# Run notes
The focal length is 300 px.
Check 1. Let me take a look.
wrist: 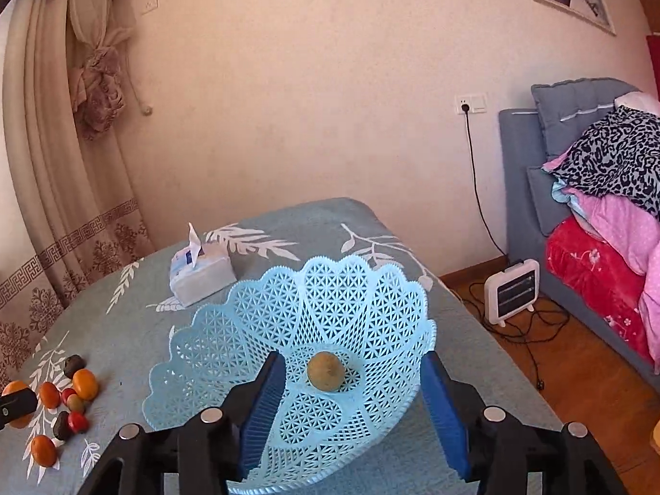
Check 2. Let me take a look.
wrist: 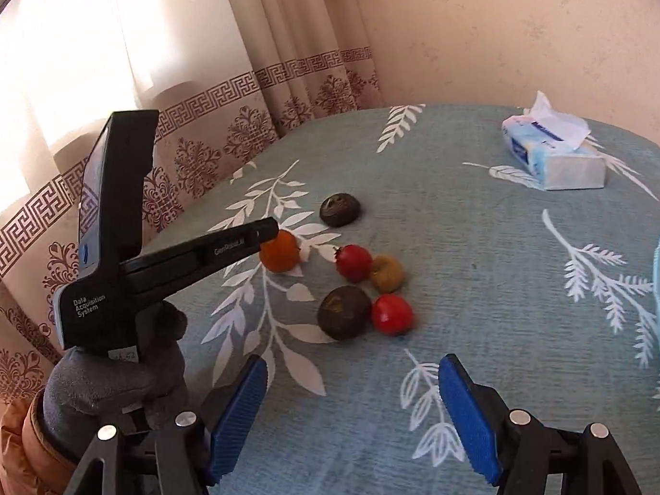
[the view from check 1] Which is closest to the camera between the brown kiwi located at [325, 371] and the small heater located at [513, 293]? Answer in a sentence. Between the brown kiwi located at [325, 371] and the small heater located at [513, 293], the lens is nearest to the brown kiwi.
